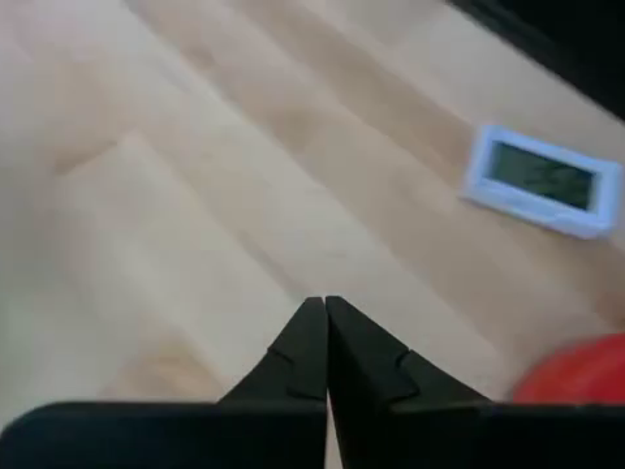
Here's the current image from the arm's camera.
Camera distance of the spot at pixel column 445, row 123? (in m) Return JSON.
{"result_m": 0.215}

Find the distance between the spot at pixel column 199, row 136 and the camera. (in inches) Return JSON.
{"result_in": 8.0}

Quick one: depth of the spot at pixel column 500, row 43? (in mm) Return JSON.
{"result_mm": 237}

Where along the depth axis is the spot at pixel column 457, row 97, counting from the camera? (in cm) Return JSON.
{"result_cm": 22.1}

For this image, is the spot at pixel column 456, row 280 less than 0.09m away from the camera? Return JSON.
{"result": false}

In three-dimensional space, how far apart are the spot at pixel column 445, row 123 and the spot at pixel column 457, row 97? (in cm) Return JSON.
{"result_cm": 1.8}

